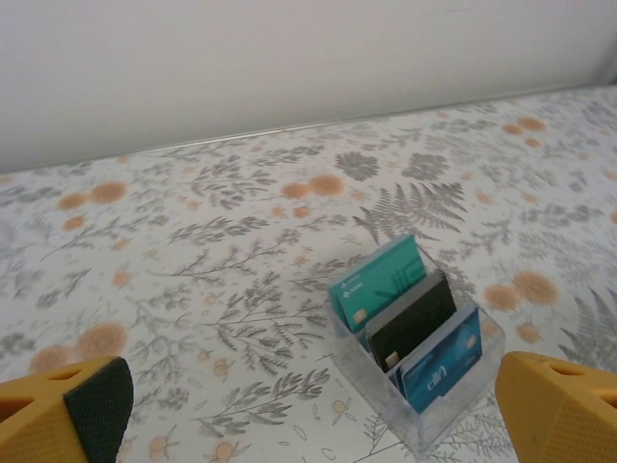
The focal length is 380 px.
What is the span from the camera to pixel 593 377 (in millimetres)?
74

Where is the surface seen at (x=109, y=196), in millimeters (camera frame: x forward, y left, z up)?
(451, 233, 42)

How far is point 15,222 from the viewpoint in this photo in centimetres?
41.9

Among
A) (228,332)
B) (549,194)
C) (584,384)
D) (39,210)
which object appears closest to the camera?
(584,384)

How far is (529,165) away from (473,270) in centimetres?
22.4

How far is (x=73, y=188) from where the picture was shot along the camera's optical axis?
0.459 meters

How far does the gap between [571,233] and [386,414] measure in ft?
1.029

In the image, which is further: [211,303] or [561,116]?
[561,116]

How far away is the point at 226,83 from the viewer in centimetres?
54.1

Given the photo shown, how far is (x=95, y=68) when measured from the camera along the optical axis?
477 millimetres

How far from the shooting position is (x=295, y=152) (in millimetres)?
517

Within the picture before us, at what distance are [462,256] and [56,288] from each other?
408mm

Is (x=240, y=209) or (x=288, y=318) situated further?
(x=240, y=209)

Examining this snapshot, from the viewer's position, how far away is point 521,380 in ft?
0.275

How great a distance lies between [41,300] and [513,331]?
1.434 feet

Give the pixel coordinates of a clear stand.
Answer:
(488,340)

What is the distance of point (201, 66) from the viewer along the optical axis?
513 millimetres

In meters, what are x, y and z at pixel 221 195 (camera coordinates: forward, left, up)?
(0.457, 0.100, 0.044)
